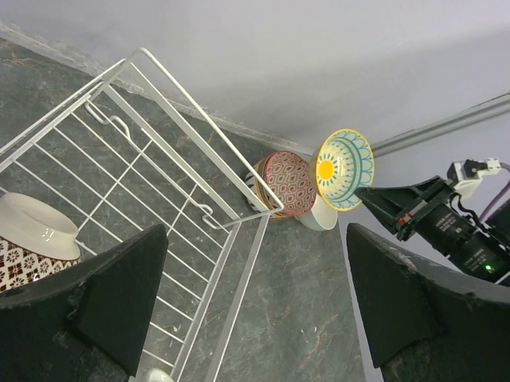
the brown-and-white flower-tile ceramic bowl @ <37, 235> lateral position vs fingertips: 0.14 meters left.
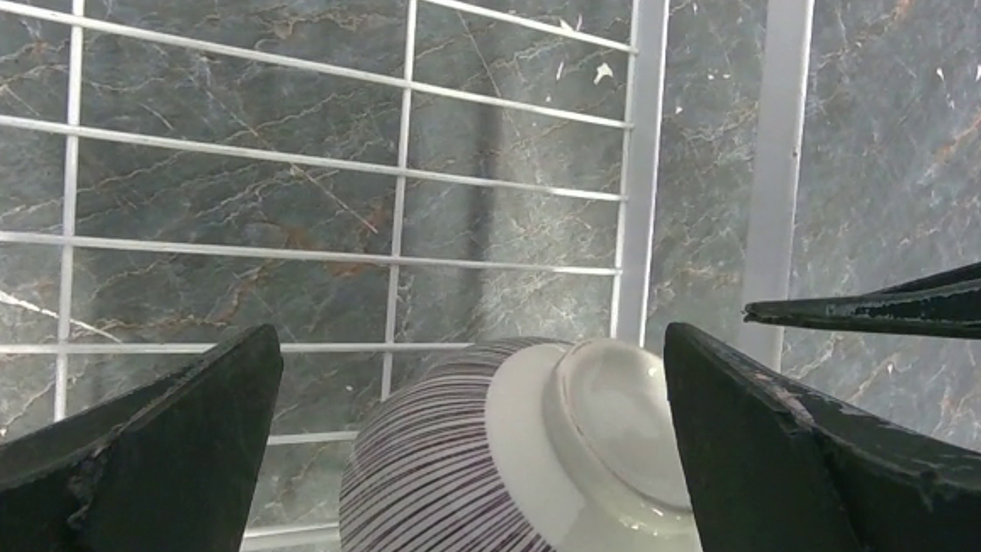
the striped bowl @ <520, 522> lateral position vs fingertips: 0.01 meters right.
